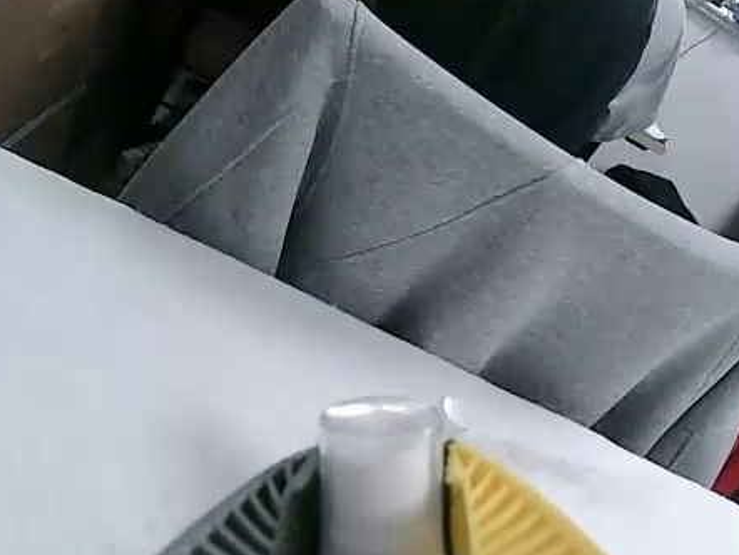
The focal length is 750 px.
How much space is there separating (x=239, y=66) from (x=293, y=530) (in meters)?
0.455

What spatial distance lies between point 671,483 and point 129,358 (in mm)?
433

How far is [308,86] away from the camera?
49.7cm

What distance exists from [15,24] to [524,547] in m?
1.034

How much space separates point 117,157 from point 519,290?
51.07 inches

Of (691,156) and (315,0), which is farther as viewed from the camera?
(691,156)

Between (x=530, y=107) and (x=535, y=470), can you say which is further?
(x=530, y=107)

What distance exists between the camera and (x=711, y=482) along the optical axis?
26.44 inches

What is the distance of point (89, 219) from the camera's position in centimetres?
50.6

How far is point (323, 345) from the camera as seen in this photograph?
0.535 meters

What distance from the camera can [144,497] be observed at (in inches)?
14.92

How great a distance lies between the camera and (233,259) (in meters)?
0.554

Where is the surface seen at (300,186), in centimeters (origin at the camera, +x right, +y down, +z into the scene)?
(-4.9, -6.5, 54.2)

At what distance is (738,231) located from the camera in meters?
1.896

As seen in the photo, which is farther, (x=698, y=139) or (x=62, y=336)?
(x=698, y=139)

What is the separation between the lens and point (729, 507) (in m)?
0.613

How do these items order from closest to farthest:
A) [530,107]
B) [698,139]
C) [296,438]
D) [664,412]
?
1. [296,438]
2. [664,412]
3. [530,107]
4. [698,139]

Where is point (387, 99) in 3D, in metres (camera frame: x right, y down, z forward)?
(0.012, -0.115, 0.494)

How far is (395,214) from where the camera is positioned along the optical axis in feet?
1.743

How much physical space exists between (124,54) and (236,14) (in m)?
0.289

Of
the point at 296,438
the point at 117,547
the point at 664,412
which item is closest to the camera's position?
the point at 117,547

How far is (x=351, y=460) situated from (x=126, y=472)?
0.302 metres

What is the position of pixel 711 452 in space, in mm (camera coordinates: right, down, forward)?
(300, 153, 645)
